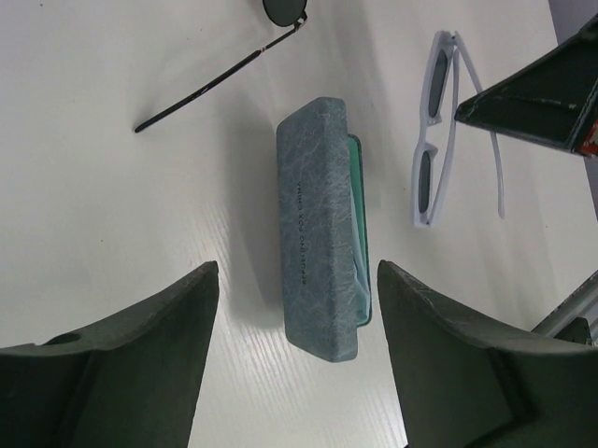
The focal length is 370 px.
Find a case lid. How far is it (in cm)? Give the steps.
Pixel: (313, 233)
Edge pixels: (318, 98), (329, 361)
Size in the image = √((329 − 318)² + (361 − 98)²) = 263 px
Real size ≈ 15.6 cm
Depth = focal length × real size ÷ size in the image = 370 × 15.6 ÷ 263 = 21.9 cm
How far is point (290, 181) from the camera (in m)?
0.25
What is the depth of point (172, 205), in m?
0.24
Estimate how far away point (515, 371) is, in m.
0.06
